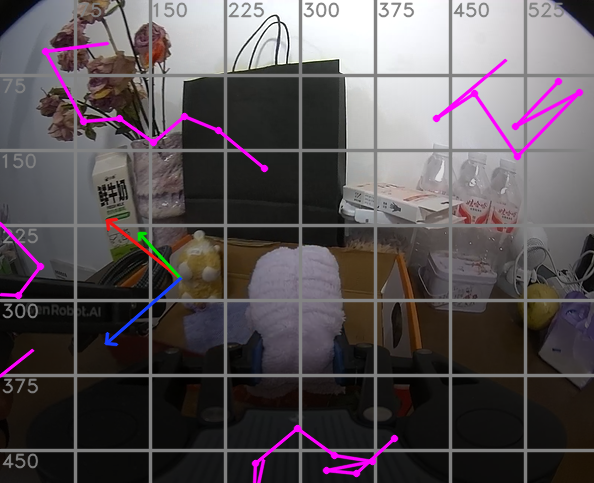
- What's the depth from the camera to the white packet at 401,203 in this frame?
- approx. 31.9 centimeters
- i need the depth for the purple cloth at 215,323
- approx. 32.3 centimeters
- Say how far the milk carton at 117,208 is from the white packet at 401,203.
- approx. 47.1 centimeters
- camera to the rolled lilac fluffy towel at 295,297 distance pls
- approx. 13.1 centimeters
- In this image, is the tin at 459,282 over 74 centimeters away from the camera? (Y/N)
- N
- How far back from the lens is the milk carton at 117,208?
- approx. 42.0 centimeters
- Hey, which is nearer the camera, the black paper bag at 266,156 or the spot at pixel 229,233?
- the black paper bag at 266,156
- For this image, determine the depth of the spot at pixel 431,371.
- approx. 7.3 centimeters
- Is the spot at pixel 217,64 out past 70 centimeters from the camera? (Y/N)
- N
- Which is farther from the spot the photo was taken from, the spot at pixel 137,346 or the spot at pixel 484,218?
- the spot at pixel 484,218
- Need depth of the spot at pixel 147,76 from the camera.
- approx. 29.3 centimeters
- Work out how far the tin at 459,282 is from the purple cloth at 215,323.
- approx. 33.1 centimeters
